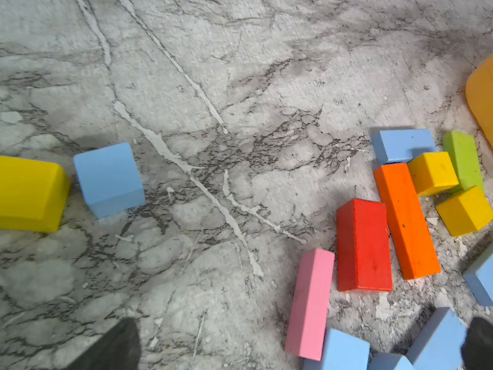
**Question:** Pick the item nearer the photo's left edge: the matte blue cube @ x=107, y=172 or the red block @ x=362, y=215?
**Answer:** the matte blue cube

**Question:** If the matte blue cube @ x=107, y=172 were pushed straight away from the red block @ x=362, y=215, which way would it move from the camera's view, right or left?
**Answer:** left

